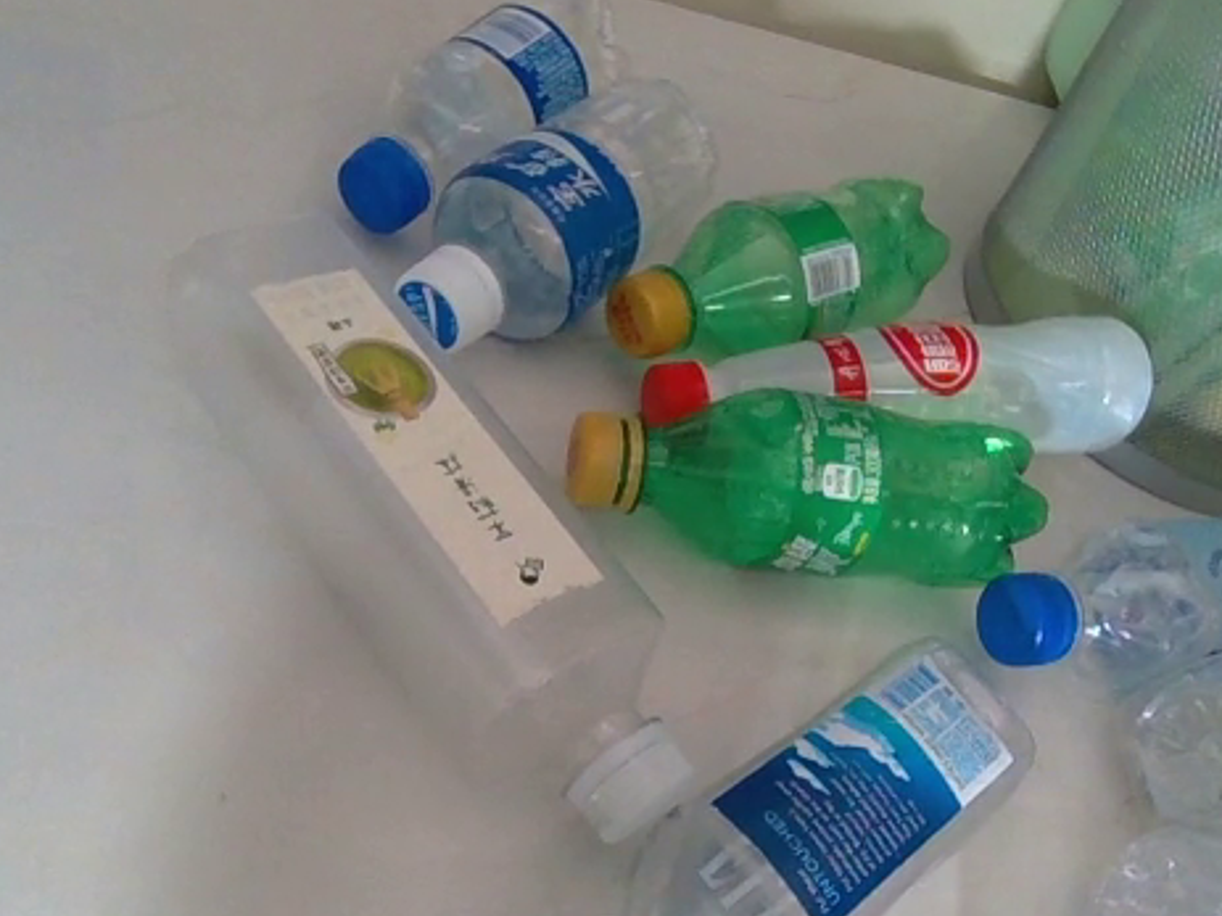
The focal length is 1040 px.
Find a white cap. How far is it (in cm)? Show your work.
Position in the image: (640, 774)
Opposite edges: (584, 815), (679, 752)
Size in the image = √((679 − 584)² + (815 − 752)²) = 114 px
Actual size ≈ 2.9 cm
Depth = focal length × actual size / size in the image = 1040 × 2.9 / 114 = 26.5 cm
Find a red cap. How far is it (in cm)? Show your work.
Position in the image: (676, 389)
Opposite edges: (642, 394), (708, 394)
Size in the image = 708 − 642 = 66 px
Actual size ≈ 2.4 cm
Depth = focal length × actual size / size in the image = 1040 × 2.4 / 66 = 37.8 cm
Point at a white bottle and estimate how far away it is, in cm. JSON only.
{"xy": [758, 885], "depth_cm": 23.9}
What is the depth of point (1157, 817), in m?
0.361
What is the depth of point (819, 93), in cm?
58.4
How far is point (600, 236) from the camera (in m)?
0.358
